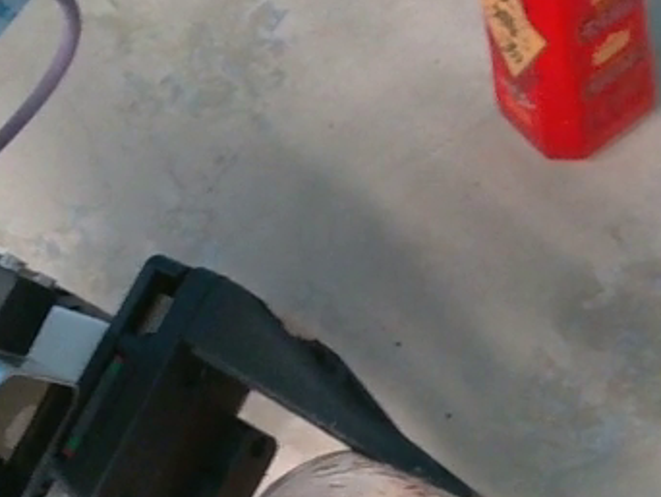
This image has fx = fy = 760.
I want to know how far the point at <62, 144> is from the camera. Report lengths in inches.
Estimated at 20.8 inches.
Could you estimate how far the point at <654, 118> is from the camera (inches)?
The depth is 14.9 inches.
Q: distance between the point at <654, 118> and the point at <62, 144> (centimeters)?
The distance is about 37.3 centimeters.
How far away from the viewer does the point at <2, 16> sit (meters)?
About 0.665 meters from the camera.
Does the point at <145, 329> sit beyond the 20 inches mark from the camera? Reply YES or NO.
NO
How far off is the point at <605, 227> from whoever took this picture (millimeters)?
Its depth is about 366 millimeters.
